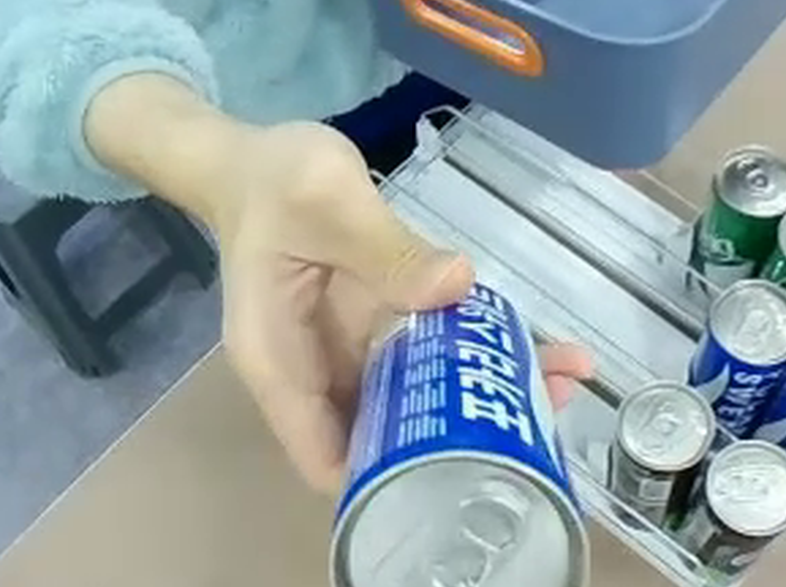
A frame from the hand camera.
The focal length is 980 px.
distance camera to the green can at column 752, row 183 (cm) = 54.2
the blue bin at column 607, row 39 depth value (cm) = 38.8
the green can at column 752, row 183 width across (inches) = 1.6
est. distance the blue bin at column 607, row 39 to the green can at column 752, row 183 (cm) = 19.5
